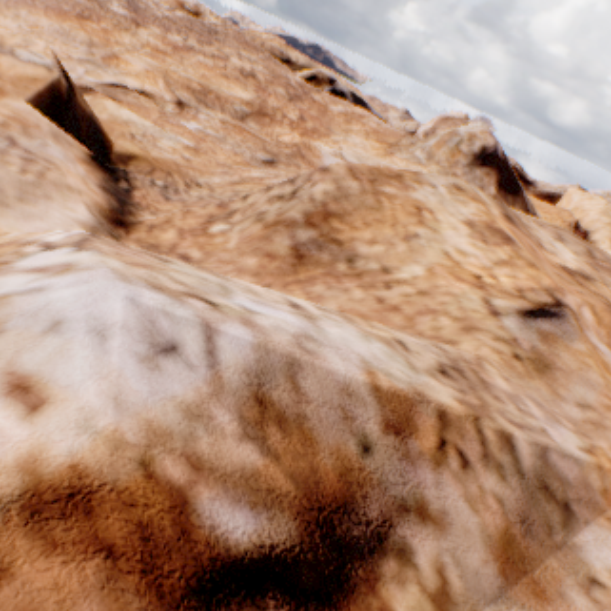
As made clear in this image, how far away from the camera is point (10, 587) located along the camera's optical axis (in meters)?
2.10

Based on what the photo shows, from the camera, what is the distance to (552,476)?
13.6 ft

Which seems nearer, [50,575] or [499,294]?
[50,575]

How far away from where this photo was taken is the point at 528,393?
4923 mm

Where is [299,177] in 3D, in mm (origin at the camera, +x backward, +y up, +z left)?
(-7923, 1531, 115)

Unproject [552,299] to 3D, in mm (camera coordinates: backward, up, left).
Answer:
(-6663, 5, -2485)

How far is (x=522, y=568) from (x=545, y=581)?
0.15 m

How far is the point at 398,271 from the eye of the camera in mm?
6497

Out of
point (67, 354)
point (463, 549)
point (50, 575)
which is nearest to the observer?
point (50, 575)

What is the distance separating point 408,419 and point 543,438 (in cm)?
118

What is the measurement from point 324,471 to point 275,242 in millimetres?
3879

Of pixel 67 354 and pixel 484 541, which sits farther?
pixel 484 541

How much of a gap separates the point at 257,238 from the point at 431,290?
1.96 m

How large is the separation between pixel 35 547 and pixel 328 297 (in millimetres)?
4146

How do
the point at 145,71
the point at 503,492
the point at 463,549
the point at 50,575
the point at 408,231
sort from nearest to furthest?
the point at 50,575, the point at 463,549, the point at 503,492, the point at 408,231, the point at 145,71

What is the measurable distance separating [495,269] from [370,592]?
4.62 m

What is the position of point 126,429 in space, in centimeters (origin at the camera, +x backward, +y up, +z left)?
(-262, -56, 81)

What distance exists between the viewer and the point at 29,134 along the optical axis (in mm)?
7376

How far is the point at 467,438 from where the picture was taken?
12.7 ft

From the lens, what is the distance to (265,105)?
22.4 meters

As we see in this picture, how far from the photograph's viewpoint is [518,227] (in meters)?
8.47

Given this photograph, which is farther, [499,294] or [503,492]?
[499,294]

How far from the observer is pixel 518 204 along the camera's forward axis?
2502 centimetres
